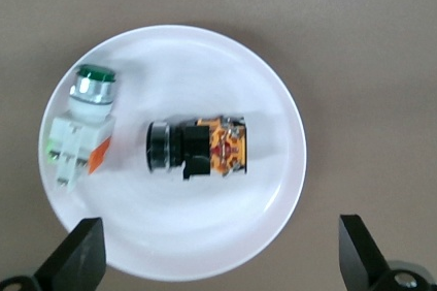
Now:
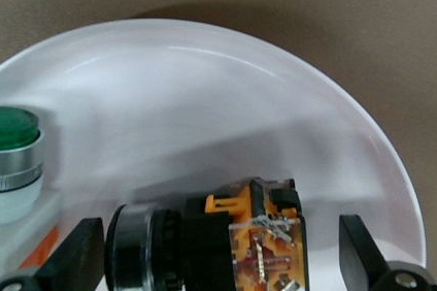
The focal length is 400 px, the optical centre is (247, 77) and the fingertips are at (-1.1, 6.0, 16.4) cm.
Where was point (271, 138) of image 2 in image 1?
[233, 94]
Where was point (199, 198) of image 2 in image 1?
[193, 121]
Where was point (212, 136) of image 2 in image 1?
[203, 90]
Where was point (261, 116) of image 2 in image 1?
[229, 81]
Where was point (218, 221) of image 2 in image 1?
[204, 128]
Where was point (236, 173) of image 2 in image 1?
[213, 111]
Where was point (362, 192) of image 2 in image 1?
[277, 123]
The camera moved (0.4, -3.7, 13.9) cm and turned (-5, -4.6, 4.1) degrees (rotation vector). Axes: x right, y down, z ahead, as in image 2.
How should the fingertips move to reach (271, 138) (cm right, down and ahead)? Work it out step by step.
In image 1: (233, 94)
Lens distortion: small
Corrected for the turn = (233, 94) rotated by (5, 4.6, -4.1) degrees = (265, 59)
Shift in y = 59 - 138 = -79 px
Pixels from centre = 59 - 77 = -18 px
Depth = (focal length * move down - pixels from centre * move ahead) / shift = (400 * (-3.7) - (-18) * 13.9) / (-79) = (-1480 - (-250.2)) / (-79) = -1229.8 / (-79) = 15.6 cm
Right of the camera = (x - centre x) * depth / focal length = (271 - 247) * 15.6 / 400 = 0.9 cm
Down from the camera = (y - centre y) * depth / focal length = (138 - 77) * 15.6 / 400 = 2.4 cm
Offset = (right, down, depth) - fingertips = (0.9, 2.4, 15.6) - (-1.1, 6.0, 16.4) = (2.0, -3.6, -0.8) cm
Between the fingers? no
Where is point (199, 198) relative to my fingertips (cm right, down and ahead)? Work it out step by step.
In image 1: (193, 121)
Lens distortion: small
Corrected for the turn = (193, 121) rotated by (5, 4.6, -4.1) degrees = (228, 88)
Shift in y = 88 - 198 = -110 px
Pixels from centre = 88 - 77 = 11 px
Depth = (focal length * move down - pixels from centre * move ahead) / shift = (400 * (-3.7) - 11 * 13.9) / (-110) = (-1480 - 152.9) / (-110) = -1632.9 / (-110) = 14.8 cm
Right of the camera = (x - centre x) * depth / focal length = (199 - 247) * 14.8 / 400 = -1.8 cm
Down from the camera = (y - centre y) * depth / focal length = (198 - 77) * 14.8 / 400 = 4.5 cm
Offset = (right, down, depth) - fingertips = (-1.8, 4.5, 14.8) - (-1.1, 6.0, 16.4) = (-0.7, -1.5, -1.6) cm
Between the fingers? maybe
